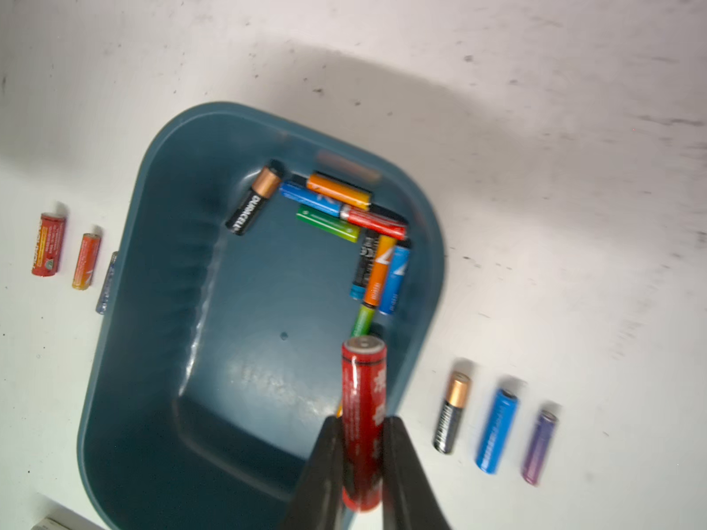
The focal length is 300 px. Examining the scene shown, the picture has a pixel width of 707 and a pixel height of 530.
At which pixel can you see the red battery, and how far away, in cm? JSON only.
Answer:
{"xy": [361, 390], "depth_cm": 8.4}

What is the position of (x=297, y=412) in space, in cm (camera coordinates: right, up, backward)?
(-4.0, -9.9, -21.5)

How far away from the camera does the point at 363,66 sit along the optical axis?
18.7 cm

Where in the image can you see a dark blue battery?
[107,282]

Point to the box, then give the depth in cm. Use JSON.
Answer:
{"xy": [150, 275], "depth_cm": 17.5}

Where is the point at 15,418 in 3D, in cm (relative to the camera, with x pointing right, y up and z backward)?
(-30.2, -12.8, -26.5)

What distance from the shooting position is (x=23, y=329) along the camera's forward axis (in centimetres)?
25.4

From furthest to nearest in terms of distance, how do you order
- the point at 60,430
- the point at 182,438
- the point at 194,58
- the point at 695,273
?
the point at 60,430
the point at 182,438
the point at 194,58
the point at 695,273

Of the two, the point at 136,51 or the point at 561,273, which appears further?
the point at 136,51

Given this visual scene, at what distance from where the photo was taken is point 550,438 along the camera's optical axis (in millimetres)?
183

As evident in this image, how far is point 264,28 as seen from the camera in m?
0.195

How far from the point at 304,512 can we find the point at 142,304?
166 mm

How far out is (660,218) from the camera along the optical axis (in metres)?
0.169

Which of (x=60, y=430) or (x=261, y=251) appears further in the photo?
(x=60, y=430)

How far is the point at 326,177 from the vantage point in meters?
0.190

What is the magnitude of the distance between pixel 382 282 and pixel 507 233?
0.081 meters

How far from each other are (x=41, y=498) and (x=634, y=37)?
0.548 metres

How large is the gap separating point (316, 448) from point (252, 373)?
0.515ft

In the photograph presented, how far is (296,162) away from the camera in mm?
196

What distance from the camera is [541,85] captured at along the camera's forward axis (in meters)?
0.172
